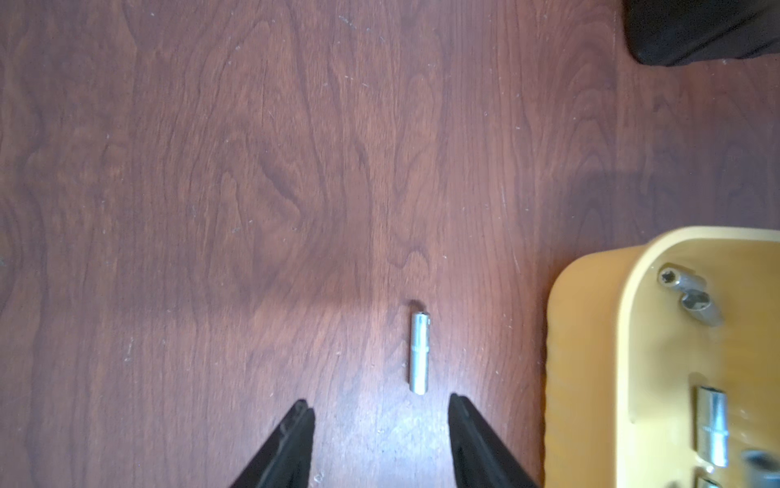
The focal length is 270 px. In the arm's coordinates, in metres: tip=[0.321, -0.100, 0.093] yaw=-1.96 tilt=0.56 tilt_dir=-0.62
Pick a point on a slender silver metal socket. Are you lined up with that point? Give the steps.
Slender silver metal socket: at (421, 319)
Spot straight below the gripper: (368, 340)
Offset right in the image ~ 0.032 m
Offset up in the image ~ 0.014 m
Image right, in the arm's axes = (cos(yaw), sin(yaw)) = (cos(-1.96), sin(-1.96)) = (-0.379, -0.925)
Image up, in the arm's axes = (-sin(yaw), cos(yaw)) = (0.925, -0.379)
Move = offset right * image right + offset up * image up = 0.032 * (-0.379, -0.925) + 0.014 * (0.925, -0.379) = (0.001, -0.035) m
Goal = tip + move = (0.321, -0.100) + (0.001, -0.035) = (0.322, -0.135) m
Length of the move = sqrt(0.001**2 + (-0.035)**2) = 0.035 m
Lined up (within 0.02 m)? 0.035 >= 0.02, so no
